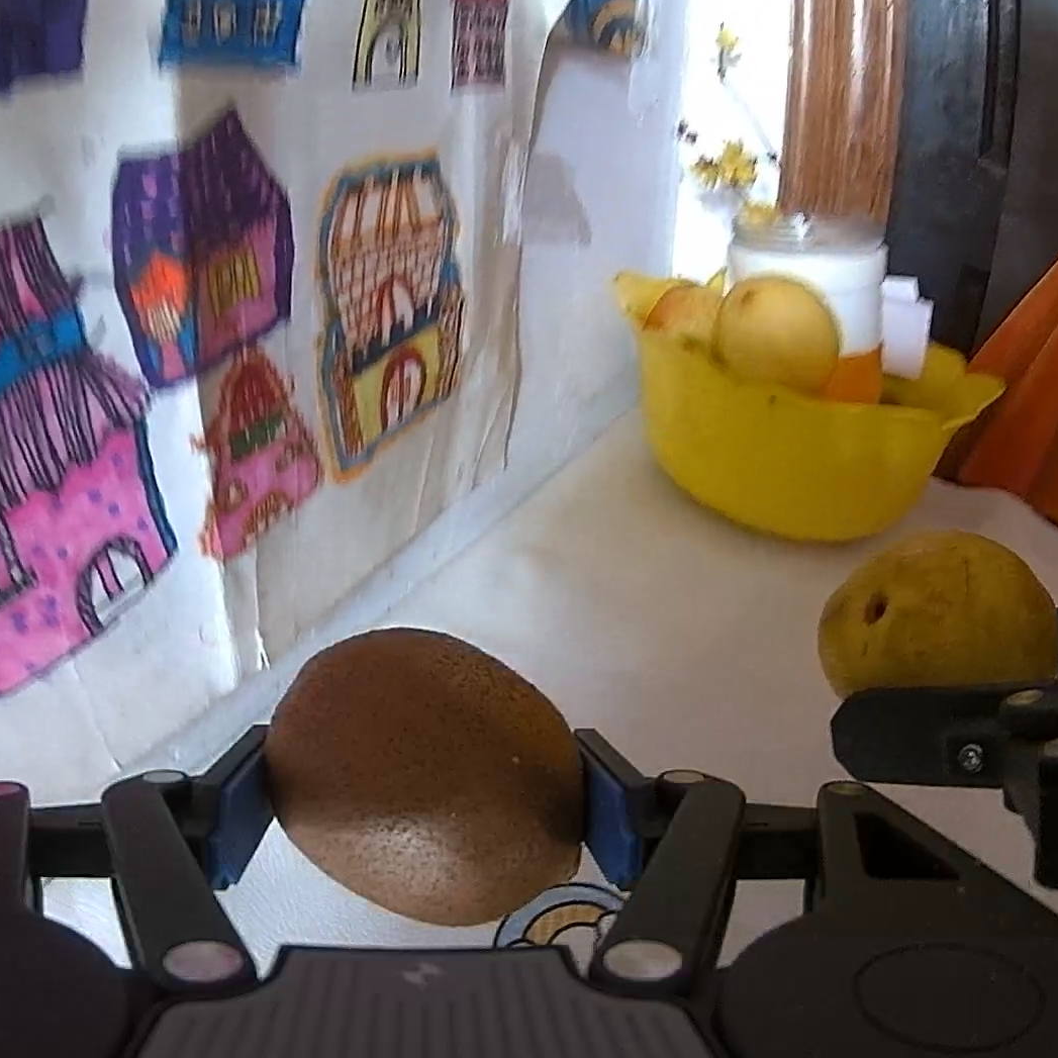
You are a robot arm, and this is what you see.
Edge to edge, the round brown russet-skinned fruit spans 0.06 m.
